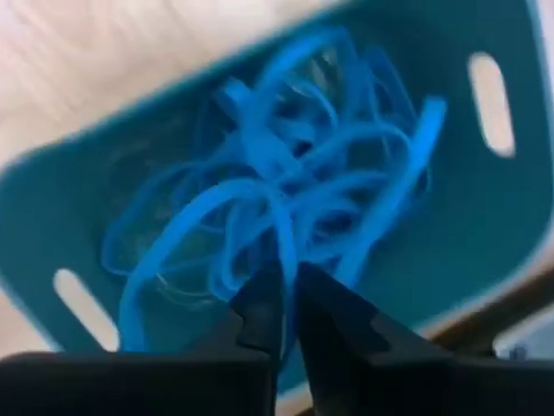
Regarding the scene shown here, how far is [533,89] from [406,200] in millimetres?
68

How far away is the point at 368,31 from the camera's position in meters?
0.13

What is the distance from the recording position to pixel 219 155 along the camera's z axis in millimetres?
137

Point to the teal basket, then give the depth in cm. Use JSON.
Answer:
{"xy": [516, 231], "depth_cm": 12.8}

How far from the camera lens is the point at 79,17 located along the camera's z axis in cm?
12.6

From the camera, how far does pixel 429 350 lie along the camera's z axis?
0.06 metres

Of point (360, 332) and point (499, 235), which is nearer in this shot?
point (360, 332)

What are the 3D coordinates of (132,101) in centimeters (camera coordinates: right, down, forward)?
(-5.5, -4.1, 13.9)

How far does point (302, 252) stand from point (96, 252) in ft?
0.26

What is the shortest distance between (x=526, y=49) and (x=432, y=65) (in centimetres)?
3.1

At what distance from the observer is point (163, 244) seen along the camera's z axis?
0.423ft

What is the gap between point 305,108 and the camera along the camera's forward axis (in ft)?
0.44

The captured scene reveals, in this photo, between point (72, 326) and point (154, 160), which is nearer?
point (72, 326)

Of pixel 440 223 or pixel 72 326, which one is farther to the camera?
pixel 440 223

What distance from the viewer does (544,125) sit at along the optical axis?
0.363ft

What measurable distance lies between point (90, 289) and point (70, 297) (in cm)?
4.3

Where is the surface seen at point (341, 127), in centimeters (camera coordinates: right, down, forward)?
(2.3, -2.9, 13.6)

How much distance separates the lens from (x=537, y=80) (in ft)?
0.34
